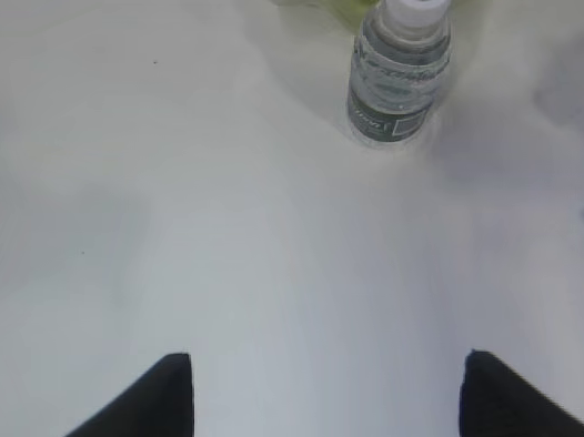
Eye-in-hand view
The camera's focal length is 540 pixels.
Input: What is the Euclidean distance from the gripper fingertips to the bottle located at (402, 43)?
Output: 226 millimeters
